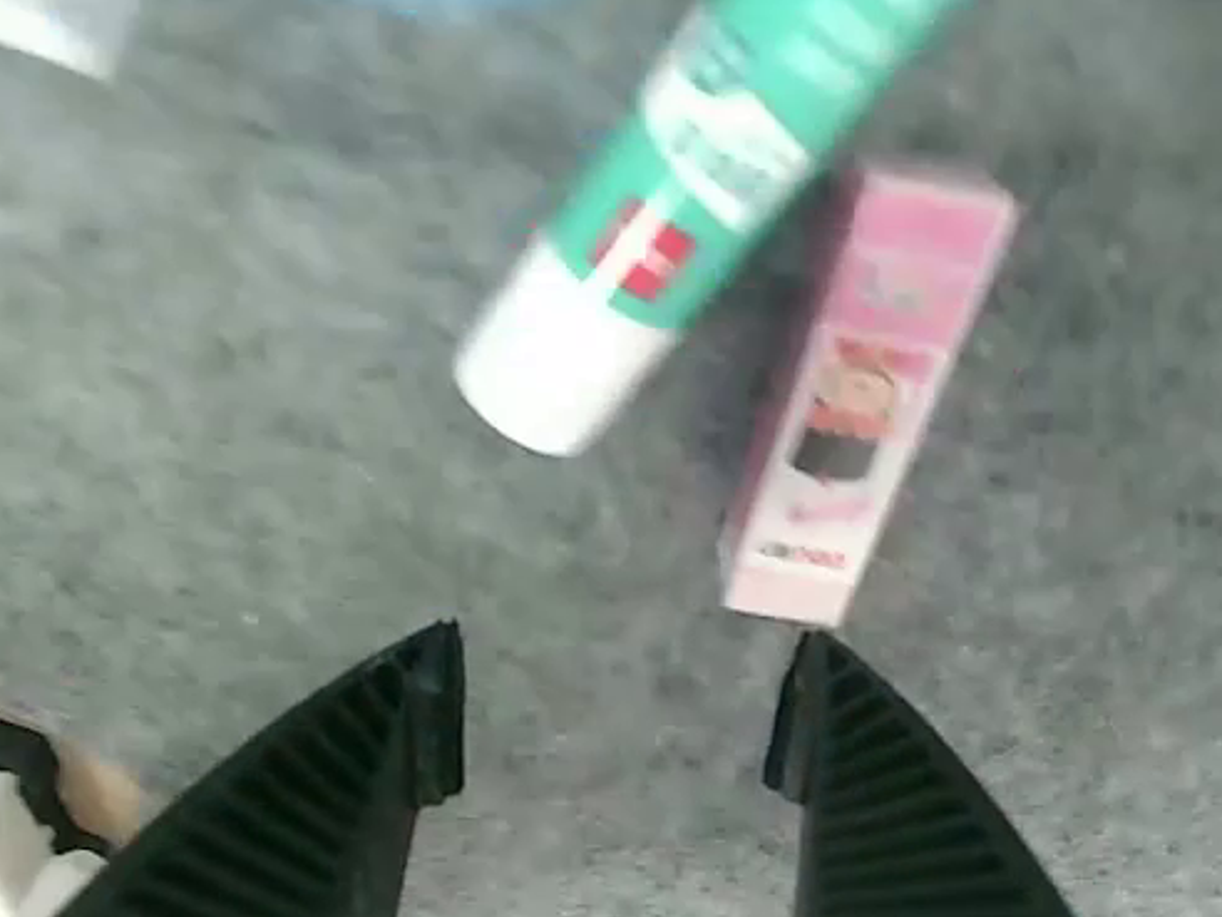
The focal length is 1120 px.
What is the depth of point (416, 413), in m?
0.158
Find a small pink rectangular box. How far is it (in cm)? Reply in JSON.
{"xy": [868, 388], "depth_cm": 13.3}
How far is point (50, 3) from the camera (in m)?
0.133
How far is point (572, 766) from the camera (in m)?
0.191
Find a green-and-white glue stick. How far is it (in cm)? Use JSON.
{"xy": [736, 118], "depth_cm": 11.4}
